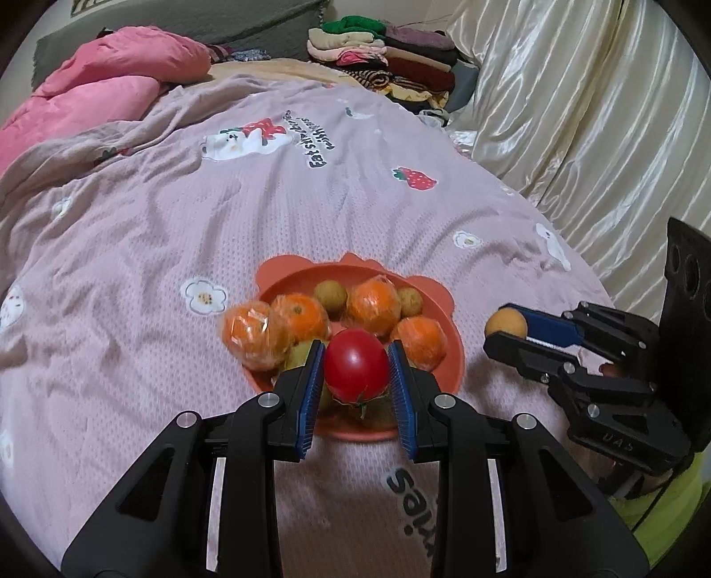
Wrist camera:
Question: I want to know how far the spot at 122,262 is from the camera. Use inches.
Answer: About 6.3 in.

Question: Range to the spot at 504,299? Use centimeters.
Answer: About 25.4 cm.

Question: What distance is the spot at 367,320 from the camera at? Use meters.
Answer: About 0.188 m.

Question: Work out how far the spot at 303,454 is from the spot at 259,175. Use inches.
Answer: About 11.5 in.

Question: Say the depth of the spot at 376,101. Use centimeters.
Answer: About 67.4 cm.

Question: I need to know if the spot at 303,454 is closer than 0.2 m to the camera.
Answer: Yep.

